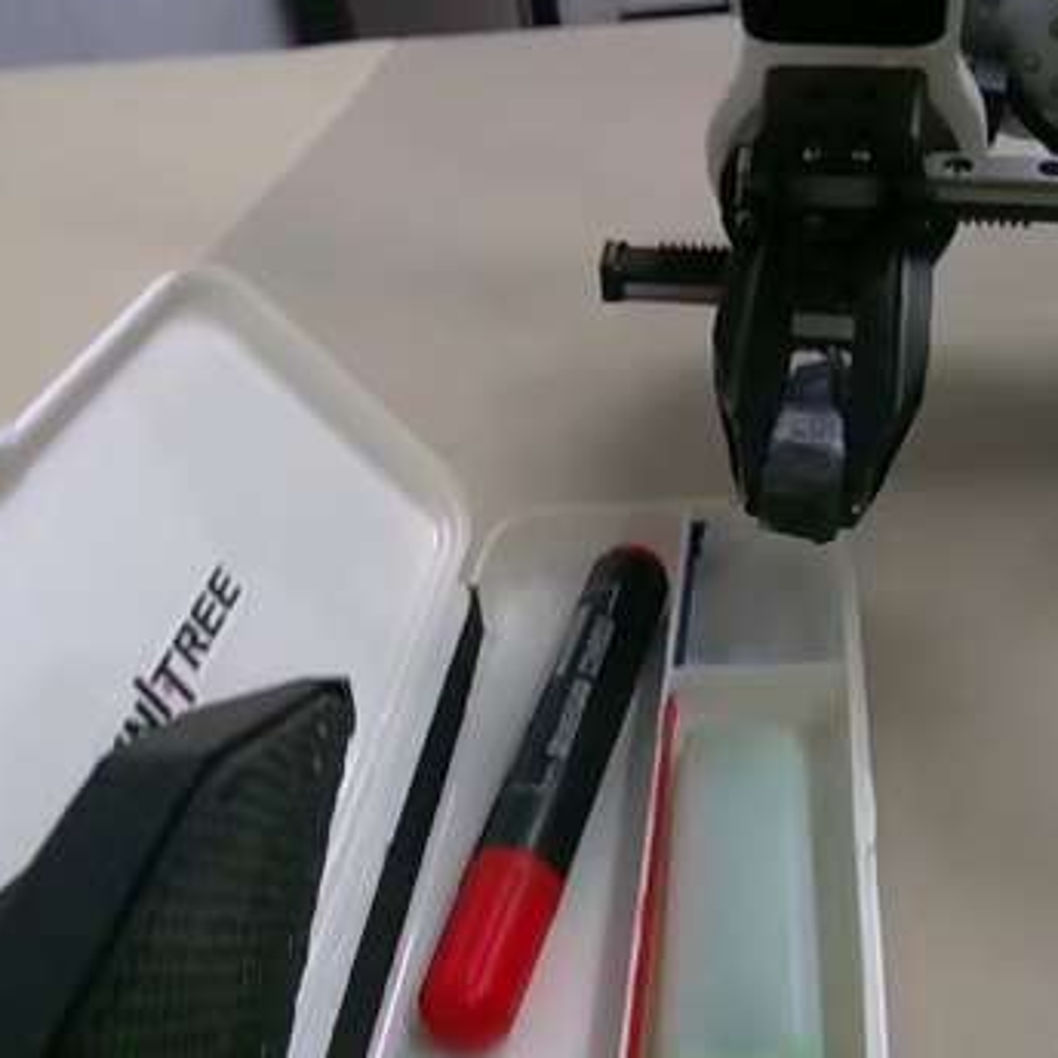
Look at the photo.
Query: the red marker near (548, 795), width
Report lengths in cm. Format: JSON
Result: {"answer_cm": 1.7}
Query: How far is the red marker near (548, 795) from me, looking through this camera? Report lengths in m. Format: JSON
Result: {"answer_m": 0.223}
